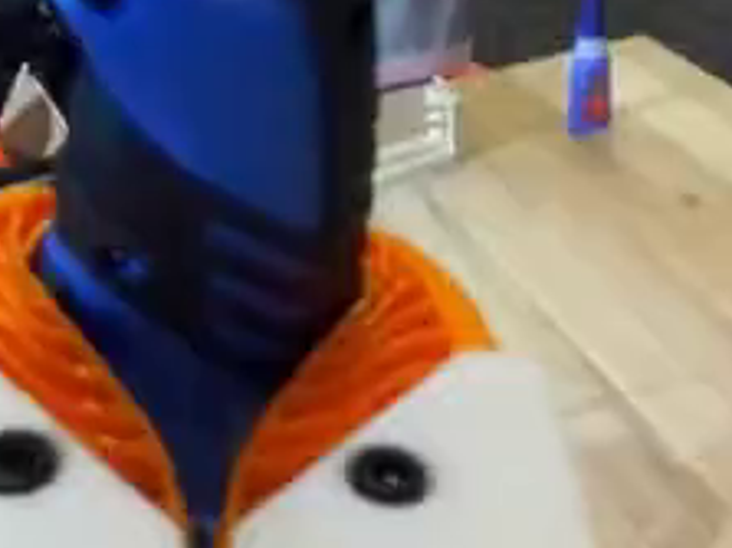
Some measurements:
what is distance of pixel (546, 326) to the camera
Use inches. Answer in a sentence.
Answer:
Pixel (546, 326) has a depth from the camera of 28.6 inches.
whats closer to the camera pixel (543, 27) or pixel (717, 336)
Answer in a sentence.
Answer:
Of pixel (543, 27) and pixel (717, 336), nearest the camera position is pixel (717, 336).
Give the depth of pixel (454, 57) relative to the camera. Use inches. Answer in a sentence.
Answer:
Pixel (454, 57) appears at a camera distance of 38.4 inches.
Who is nearer to the camera, pixel (658, 264) or pixel (490, 139)? Answer in a sentence.
Answer:
The nearer to the camera, of pixel (658, 264) and pixel (490, 139), is pixel (658, 264).
Give me the range from the camera to pixel (526, 34). Use inches. Answer in a sentence.
Answer:
The distance between the camera and pixel (526, 34) comes out to 122.6 inches.
